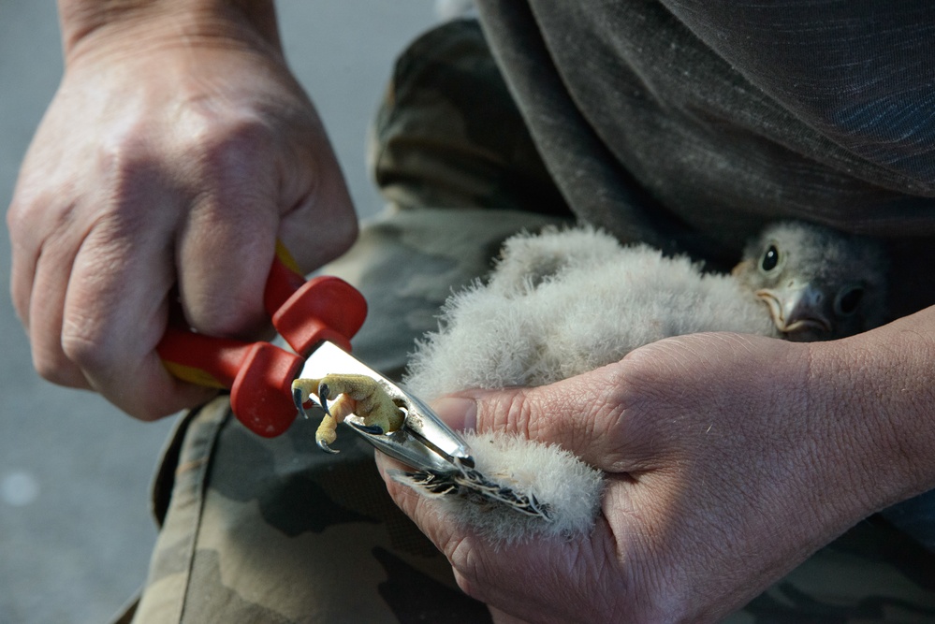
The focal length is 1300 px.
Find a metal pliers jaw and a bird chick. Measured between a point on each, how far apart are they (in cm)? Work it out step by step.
Metal pliers jaw: pixel (416, 427), depth ~ 39.1 cm
Bird chick: pixel (620, 316), depth ~ 42.8 cm
Offset in the image plane ~ 7.4 cm
Depth offset = 42.8 - 39.1 = 3.7 cm
Straight-line distance = sqrt(offset in the image plane**2 + depth offset**2) = sqrt(7.4**2 + 3.7**2) = 8.3 cm
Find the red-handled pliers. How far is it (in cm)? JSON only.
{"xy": [314, 356], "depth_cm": 42.9}
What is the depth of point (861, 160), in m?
0.44
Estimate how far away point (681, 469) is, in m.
0.40
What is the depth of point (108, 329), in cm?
46.1
